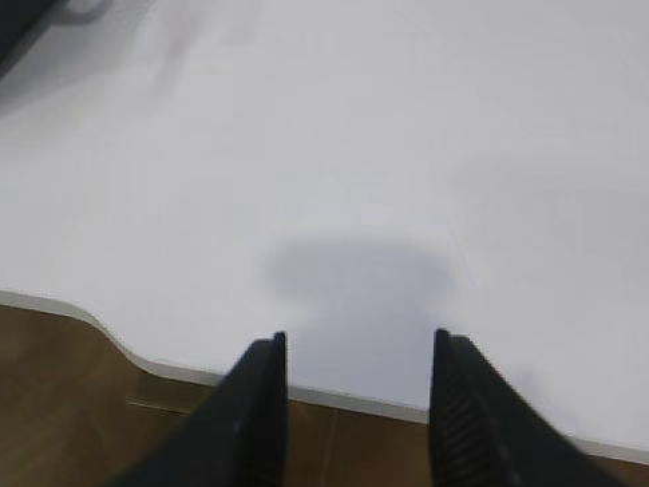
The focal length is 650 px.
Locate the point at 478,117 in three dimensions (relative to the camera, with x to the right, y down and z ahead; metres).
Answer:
(0.106, -0.088, 0.449)

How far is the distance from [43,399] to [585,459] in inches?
51.98

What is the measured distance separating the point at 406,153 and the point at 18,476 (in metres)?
1.045

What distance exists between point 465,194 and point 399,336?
4.33 inches

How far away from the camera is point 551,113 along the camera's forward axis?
45.3cm

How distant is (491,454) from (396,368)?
0.266m

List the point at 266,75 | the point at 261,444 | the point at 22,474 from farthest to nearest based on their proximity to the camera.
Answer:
the point at 22,474 → the point at 266,75 → the point at 261,444

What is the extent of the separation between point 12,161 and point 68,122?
4.3 cm

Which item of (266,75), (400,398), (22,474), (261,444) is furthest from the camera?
(22,474)

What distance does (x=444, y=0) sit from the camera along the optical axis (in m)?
0.524

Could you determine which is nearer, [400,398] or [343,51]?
[400,398]

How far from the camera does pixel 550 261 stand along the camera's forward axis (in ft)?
1.248

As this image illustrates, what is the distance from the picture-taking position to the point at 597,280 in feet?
1.224

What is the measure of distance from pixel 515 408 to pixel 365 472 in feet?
3.710

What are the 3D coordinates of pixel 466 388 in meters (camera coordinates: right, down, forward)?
(0.021, 0.021, 0.095)

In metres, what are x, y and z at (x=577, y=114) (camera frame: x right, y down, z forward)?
(0.177, -0.091, 0.453)

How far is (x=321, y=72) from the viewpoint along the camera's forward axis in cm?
47.2

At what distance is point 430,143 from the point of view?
43.4cm

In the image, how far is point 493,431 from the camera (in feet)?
0.275

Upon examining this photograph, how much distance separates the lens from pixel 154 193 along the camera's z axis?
1.335ft

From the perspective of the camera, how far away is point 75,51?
478mm

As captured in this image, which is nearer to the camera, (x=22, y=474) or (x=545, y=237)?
(x=545, y=237)
